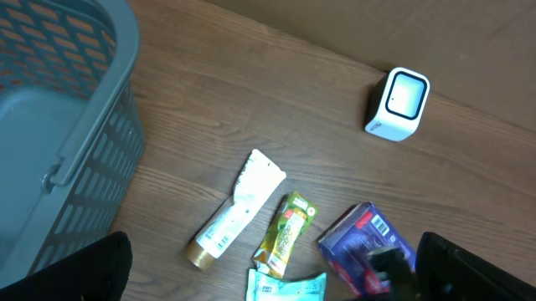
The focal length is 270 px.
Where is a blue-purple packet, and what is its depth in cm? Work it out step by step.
Position in the image: (363, 232)
Edge pixels: (339, 276), (394, 228)
Span in pixels = √((394 − 339)² + (276 − 228)²) = 73 px
Physical span ≈ 12.5 cm
Depth = focal length × physical span / span in pixels = 270 × 12.5 / 73 = 46.2 cm
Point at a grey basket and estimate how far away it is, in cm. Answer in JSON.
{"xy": [73, 139], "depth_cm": 19.7}
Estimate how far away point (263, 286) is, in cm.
43.6
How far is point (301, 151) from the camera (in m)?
0.531
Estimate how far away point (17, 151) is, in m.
0.411
